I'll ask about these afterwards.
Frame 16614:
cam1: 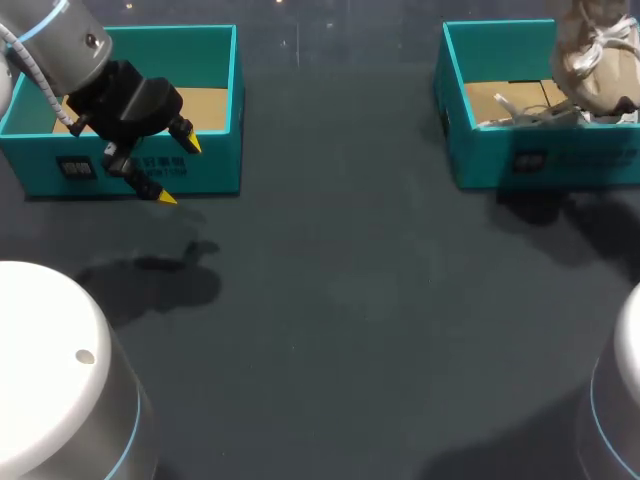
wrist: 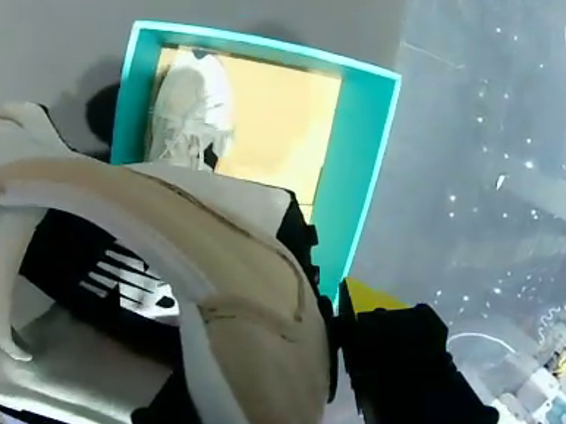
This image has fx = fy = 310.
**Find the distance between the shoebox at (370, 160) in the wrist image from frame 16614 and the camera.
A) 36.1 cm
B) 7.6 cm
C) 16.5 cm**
A) 36.1 cm

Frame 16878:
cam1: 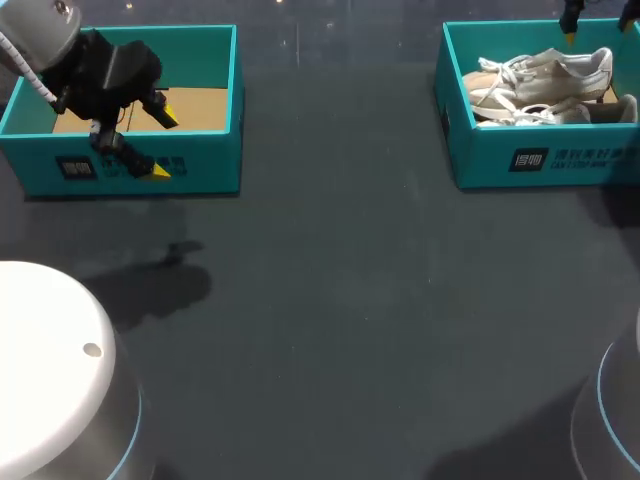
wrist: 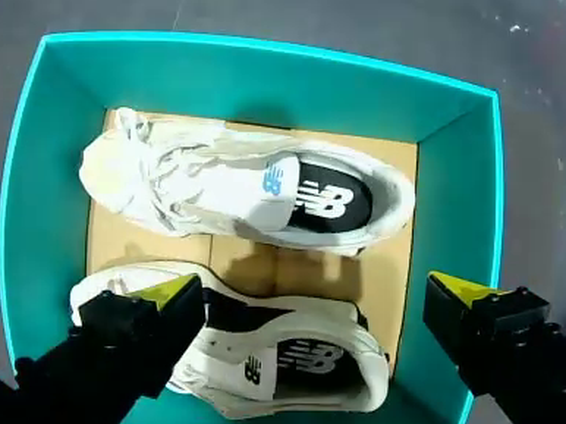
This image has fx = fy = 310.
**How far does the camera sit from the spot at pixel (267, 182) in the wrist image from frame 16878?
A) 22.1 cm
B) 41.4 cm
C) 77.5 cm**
A) 22.1 cm

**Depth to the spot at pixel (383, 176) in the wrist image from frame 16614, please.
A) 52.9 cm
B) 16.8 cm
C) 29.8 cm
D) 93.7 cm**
A) 52.9 cm

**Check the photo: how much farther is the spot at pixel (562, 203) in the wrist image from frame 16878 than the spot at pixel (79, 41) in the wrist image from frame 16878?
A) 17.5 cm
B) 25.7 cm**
A) 17.5 cm

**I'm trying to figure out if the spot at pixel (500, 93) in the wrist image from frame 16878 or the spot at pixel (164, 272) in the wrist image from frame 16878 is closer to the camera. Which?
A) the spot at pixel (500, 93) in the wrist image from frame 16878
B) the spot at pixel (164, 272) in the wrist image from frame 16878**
B) the spot at pixel (164, 272) in the wrist image from frame 16878

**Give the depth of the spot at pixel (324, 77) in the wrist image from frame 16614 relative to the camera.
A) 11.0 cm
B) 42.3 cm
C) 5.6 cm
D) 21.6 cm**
B) 42.3 cm

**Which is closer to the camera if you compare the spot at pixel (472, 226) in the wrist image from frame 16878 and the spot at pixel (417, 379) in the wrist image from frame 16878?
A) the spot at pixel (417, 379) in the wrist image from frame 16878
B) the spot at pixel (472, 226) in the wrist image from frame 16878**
B) the spot at pixel (472, 226) in the wrist image from frame 16878

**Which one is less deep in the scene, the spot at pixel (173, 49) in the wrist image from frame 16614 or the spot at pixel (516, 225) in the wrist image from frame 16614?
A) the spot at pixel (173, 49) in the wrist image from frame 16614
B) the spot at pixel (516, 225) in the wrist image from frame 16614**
A) the spot at pixel (173, 49) in the wrist image from frame 16614

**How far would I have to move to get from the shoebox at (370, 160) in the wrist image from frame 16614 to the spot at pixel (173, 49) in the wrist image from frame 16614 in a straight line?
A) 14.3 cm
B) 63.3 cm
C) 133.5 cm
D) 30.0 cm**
D) 30.0 cm

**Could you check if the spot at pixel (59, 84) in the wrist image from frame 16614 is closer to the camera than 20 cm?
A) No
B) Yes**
A) No

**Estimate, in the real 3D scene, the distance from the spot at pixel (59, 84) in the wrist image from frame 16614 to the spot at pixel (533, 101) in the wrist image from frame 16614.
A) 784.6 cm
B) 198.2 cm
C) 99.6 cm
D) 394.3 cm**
C) 99.6 cm

